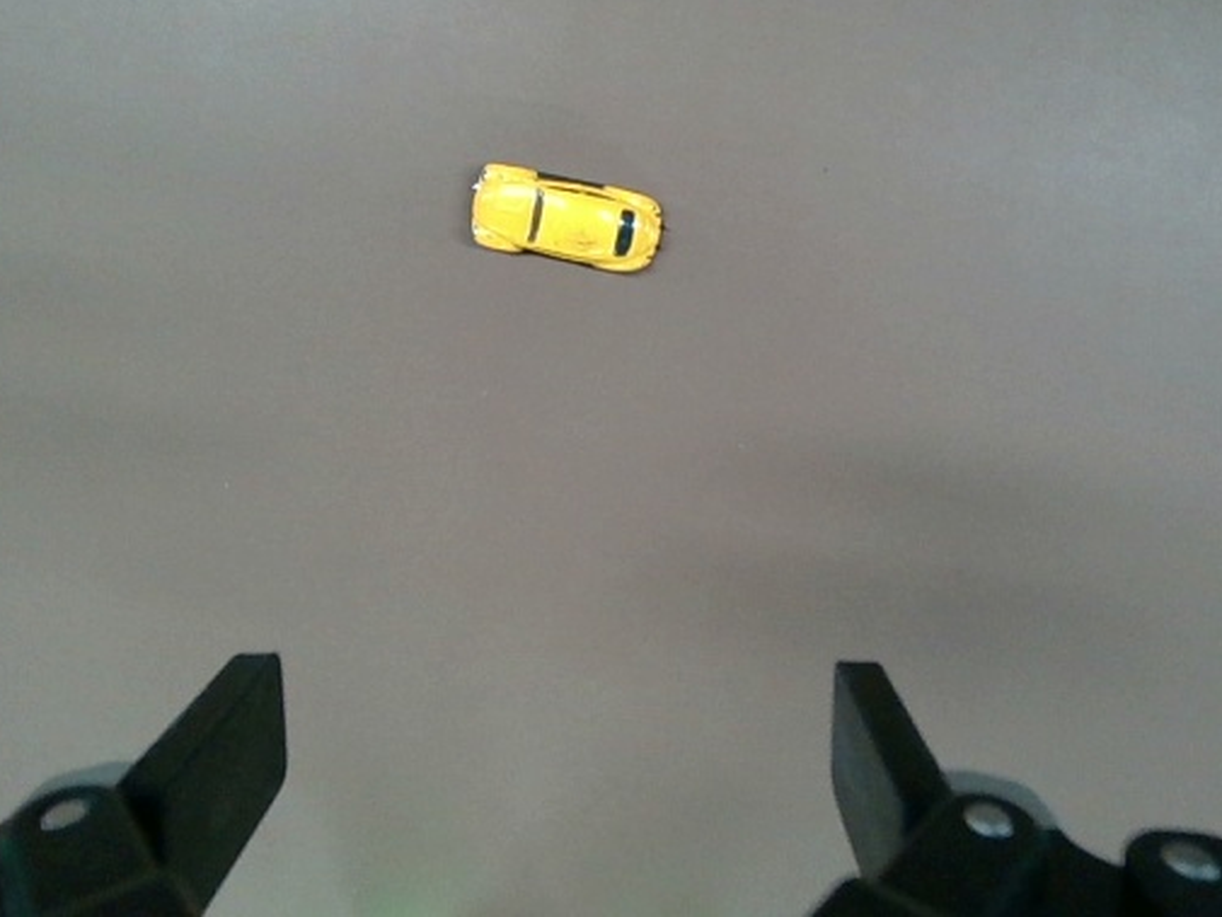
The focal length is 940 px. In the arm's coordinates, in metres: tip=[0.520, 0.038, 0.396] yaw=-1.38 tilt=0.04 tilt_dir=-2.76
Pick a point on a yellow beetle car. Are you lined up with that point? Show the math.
Yellow beetle car: pixel (528, 209)
Where the gripper would land: (598, 336)
Gap right in the picture ≈ -0.035 m
Gap up in the picture ≈ 0.076 m
Picture right, in the arm's axes = (cos(yaw), sin(yaw)) = (cos(-1.38), sin(-1.38)) = (0.190, -0.982)
Picture up, in the arm's axes = (-sin(yaw), cos(yaw)) = (0.982, 0.190)
Move = gap right · picture right + gap up · picture up = -0.035 · (0.190, -0.982) + 0.076 · (0.982, 0.190) = (0.068, 0.049) m
New position = tip + move = (0.520, 0.038) + (0.068, 0.049) = (0.588, 0.087) m
Length of the move = √(0.068² + 0.049²) = 0.084 m
Lined up (within 0.02 m)? 0.084 ≥ 0.02, so no
